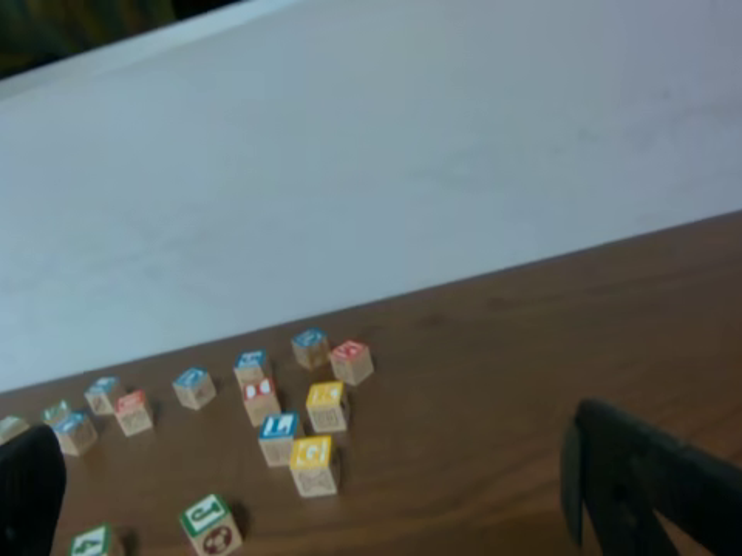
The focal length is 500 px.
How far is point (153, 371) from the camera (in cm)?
62.8
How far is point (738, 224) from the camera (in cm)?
57.2
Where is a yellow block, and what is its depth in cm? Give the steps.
Pixel: (311, 448)
Edge pixels: (292, 452), (331, 452)
Span in pixels = 331 − 292 = 39 px
Actual span ≈ 3.0 cm
Depth = focal length × actual span ÷ span in pixels = 500 × 3.0 ÷ 39 = 38.5 cm
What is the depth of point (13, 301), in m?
0.649
